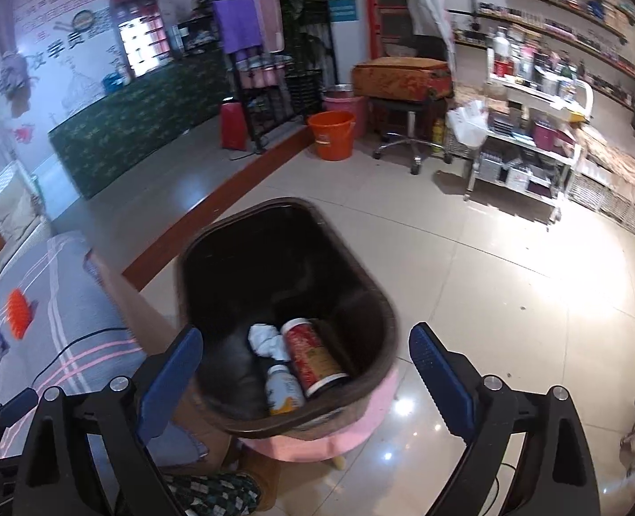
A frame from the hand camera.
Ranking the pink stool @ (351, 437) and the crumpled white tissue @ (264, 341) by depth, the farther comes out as the crumpled white tissue.
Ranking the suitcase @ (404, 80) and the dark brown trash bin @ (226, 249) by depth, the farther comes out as the suitcase.
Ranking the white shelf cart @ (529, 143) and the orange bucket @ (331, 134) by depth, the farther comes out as the orange bucket.
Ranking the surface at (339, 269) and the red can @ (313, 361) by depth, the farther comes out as the red can @ (313, 361).
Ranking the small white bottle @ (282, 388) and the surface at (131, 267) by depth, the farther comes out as the surface at (131, 267).
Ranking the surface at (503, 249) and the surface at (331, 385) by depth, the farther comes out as the surface at (503, 249).
